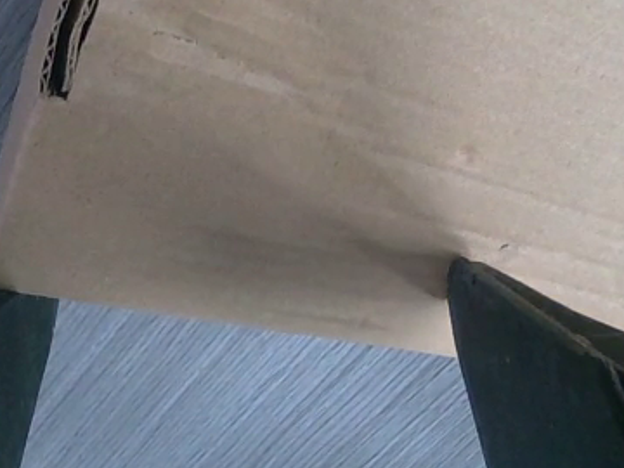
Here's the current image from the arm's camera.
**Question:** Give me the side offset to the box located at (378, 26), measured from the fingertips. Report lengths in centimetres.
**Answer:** 2.2 cm right.

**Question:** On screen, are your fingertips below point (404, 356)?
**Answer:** No.

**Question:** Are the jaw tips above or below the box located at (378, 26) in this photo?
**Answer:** Below.

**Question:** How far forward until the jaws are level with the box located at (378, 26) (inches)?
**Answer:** 0.4 in.

